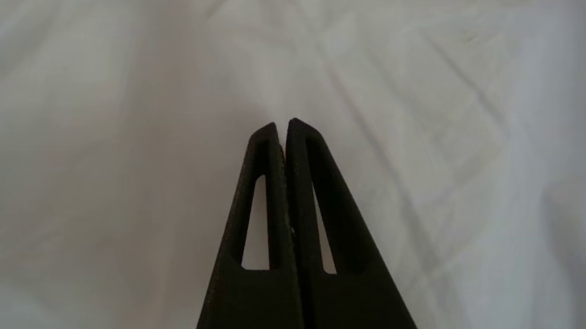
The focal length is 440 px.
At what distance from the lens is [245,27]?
0.492 ft

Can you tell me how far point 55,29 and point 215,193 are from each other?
0.266ft

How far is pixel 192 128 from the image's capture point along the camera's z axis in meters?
0.146

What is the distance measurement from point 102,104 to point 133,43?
24mm

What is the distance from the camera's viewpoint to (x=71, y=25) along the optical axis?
14.6cm

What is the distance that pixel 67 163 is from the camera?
0.480 ft

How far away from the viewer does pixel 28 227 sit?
0.143 metres

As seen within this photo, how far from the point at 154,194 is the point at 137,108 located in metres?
0.030

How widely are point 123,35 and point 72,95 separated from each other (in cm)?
2.8

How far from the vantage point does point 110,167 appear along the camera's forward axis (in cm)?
14.7

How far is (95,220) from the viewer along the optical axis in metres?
0.144

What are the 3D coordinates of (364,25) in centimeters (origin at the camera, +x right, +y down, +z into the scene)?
(2.5, -4.9, 15.6)

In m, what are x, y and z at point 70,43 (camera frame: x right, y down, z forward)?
(-0.078, -0.043, 0.146)

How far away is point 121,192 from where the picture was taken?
0.476 ft

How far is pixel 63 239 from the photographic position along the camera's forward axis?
0.468ft

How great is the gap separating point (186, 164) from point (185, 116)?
0.016 metres

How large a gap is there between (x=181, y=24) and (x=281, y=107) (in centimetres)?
4.6

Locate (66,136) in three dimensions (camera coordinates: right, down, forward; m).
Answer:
(-0.080, -0.010, 0.146)
